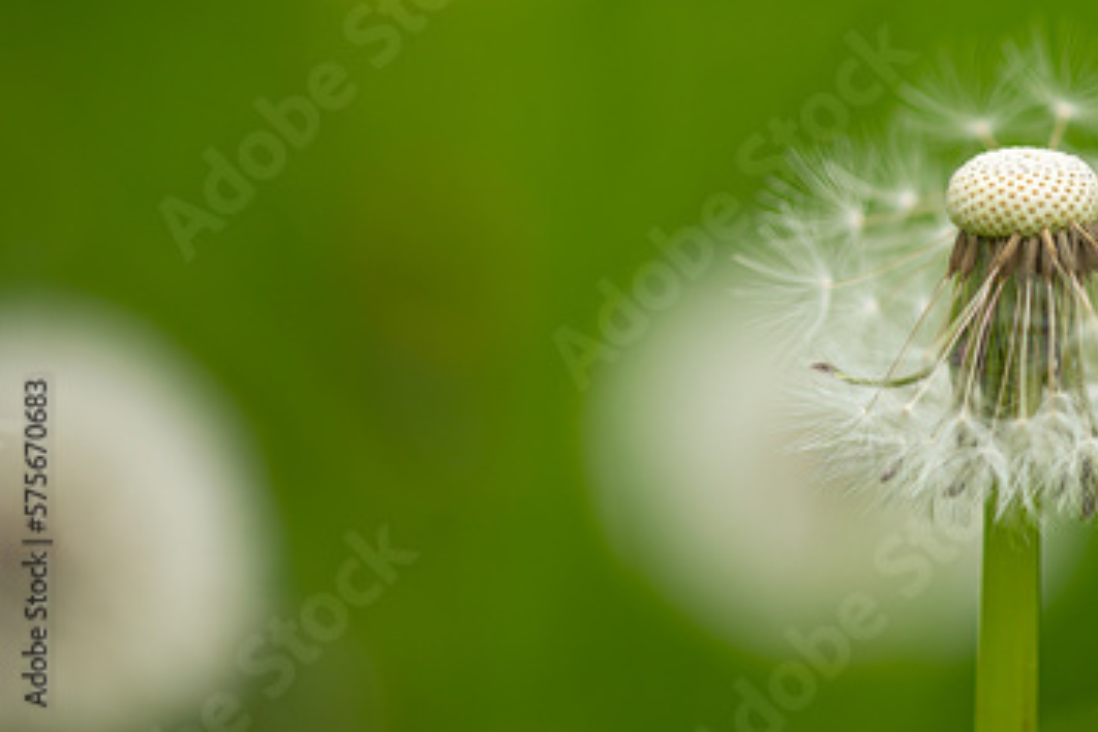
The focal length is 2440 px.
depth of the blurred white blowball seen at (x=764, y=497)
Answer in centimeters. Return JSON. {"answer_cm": 21.2}
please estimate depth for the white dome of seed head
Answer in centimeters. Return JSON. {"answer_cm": 16.5}
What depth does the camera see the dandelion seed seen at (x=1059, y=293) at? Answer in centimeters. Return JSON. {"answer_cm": 16.8}
